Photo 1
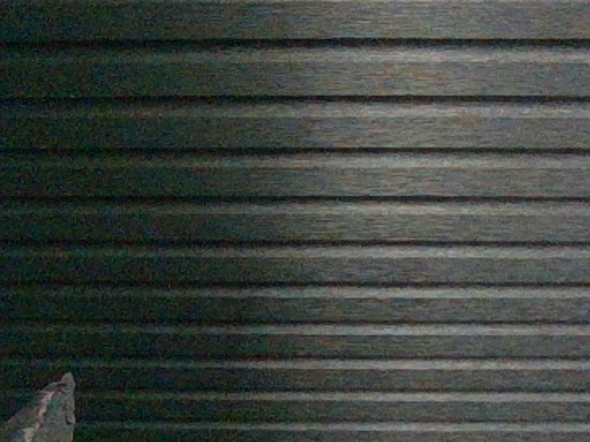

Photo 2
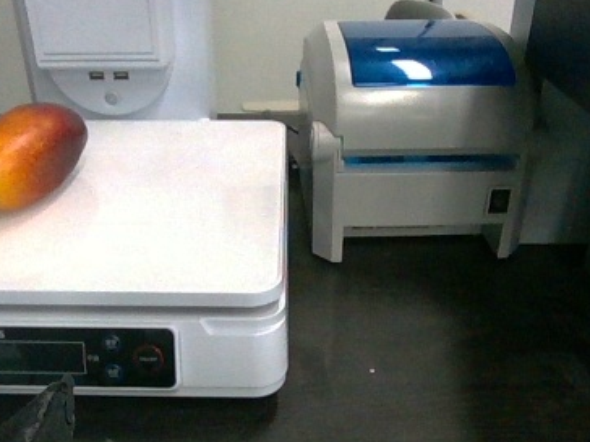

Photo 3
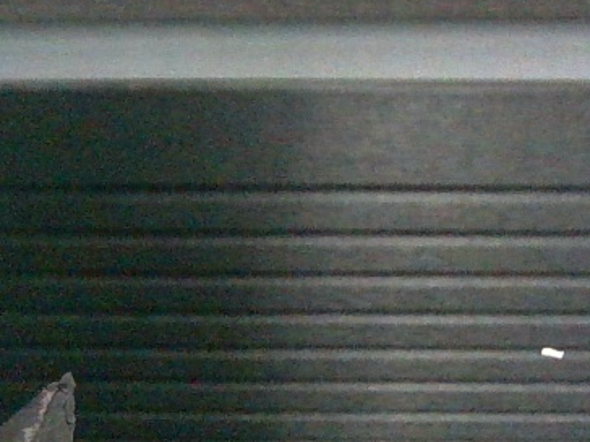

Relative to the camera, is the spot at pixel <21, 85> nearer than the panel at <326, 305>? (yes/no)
Yes
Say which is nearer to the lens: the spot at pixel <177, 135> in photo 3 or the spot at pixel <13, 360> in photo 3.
The spot at pixel <177, 135> in photo 3
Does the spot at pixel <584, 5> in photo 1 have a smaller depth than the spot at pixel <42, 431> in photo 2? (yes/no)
No
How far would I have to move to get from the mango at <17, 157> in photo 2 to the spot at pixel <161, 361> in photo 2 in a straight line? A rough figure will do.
Approx. 0.16 meters
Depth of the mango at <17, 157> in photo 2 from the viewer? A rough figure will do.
Approx. 0.41 meters
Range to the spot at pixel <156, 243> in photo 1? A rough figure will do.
Approx. 0.30 meters
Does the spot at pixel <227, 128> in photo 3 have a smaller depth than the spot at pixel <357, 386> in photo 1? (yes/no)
Yes
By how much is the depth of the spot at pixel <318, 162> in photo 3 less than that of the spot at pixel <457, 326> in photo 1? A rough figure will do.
0.05 meters
